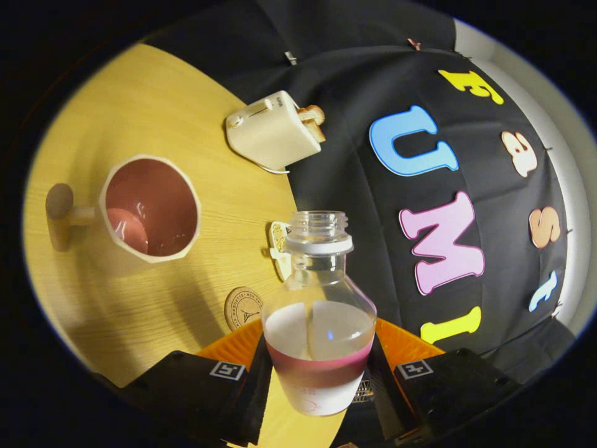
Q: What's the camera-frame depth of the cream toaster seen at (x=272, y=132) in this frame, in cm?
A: 36.5 cm
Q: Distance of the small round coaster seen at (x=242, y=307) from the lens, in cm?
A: 24.7 cm
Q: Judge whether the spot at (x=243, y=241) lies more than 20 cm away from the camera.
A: Yep
